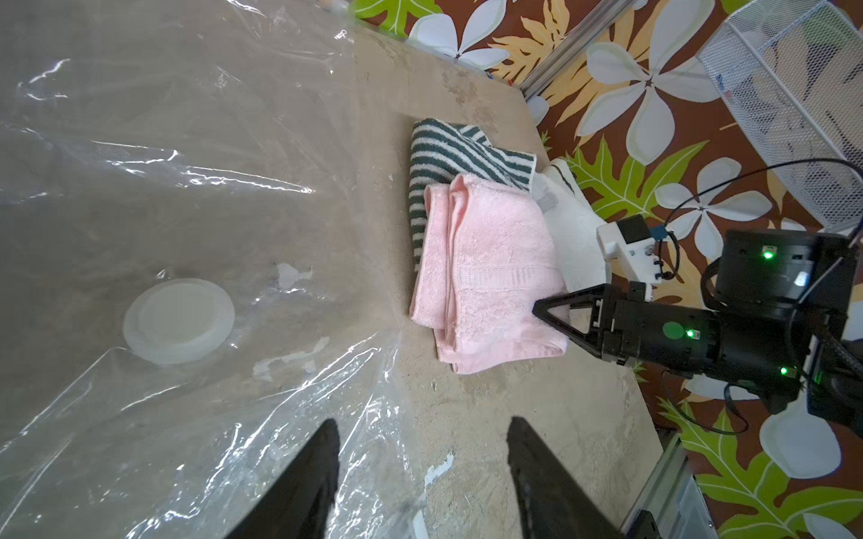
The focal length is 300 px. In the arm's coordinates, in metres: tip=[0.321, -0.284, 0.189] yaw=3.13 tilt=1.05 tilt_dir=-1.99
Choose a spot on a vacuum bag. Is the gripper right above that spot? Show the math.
Vacuum bag: pixel (163, 187)
Where the gripper would land: (295, 428)
Gap right in the image ≈ -0.124 m
Gap up in the image ≈ 0.154 m
Image right, in the arm's axes = (cos(yaw), sin(yaw)) = (cos(3.13), sin(3.13)) = (-1.000, 0.012)
Image up, in the arm's axes = (-sin(yaw), cos(yaw)) = (-0.012, -1.000)
Move = gap right × image right + gap up × image up = -0.124 × (-1.000, 0.012) + 0.154 × (-0.012, -1.000) = (0.122, -0.155) m
Goal = tip + move = (0.321, -0.284) + (0.122, -0.155) = (0.443, -0.439) m
Length of the move = √(0.122² + (-0.155)²) = 0.197 m
Lined up (within 0.02 m)? 0.197 ≥ 0.02, so no
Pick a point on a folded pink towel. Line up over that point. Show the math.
Folded pink towel: pixel (490, 275)
Where the gripper would land: (295, 428)
Gap right in the image ≈ 0.157 m
Gap up in the image ≈ 0.135 m
Image right, in the arm's axes = (cos(yaw), sin(yaw)) = (cos(3.13), sin(3.13)) = (-1.000, 0.012)
Image up, in the arm's axes = (-sin(yaw), cos(yaw)) = (-0.012, -1.000)
Move = gap right × image right + gap up × image up = 0.157 × (-1.000, 0.012) + 0.135 × (-0.012, -1.000) = (-0.159, -0.133) m
Goal = tip + move = (0.321, -0.284) + (-0.159, -0.133) = (0.162, -0.417) m
Length of the move = √((-0.159)² + (-0.133)²) = 0.207 m
Lined up before moving (within 0.02 m)? 0.207 ≥ 0.02, so no
